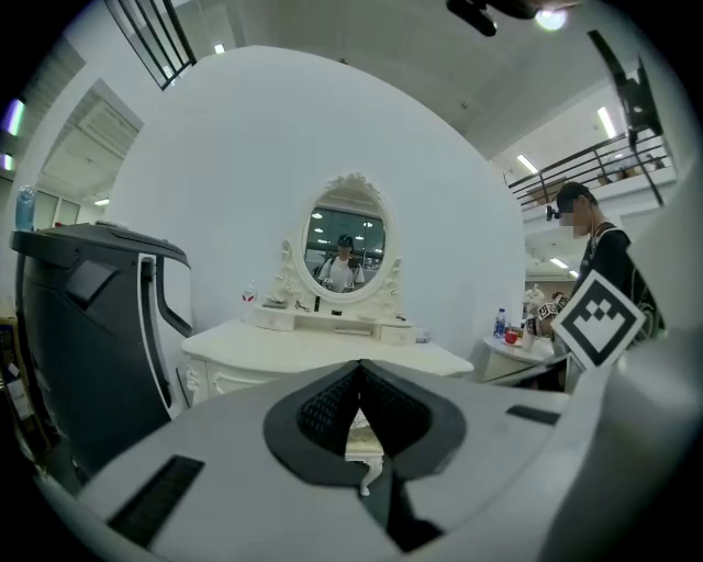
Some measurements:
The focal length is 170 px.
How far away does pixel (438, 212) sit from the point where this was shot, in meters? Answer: 0.948 m
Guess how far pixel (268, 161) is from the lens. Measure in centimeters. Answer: 74.0 cm
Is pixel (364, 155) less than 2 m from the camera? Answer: yes
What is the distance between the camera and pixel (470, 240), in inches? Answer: 39.9 in
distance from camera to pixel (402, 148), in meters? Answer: 0.903 m
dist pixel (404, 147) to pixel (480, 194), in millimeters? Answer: 729 mm
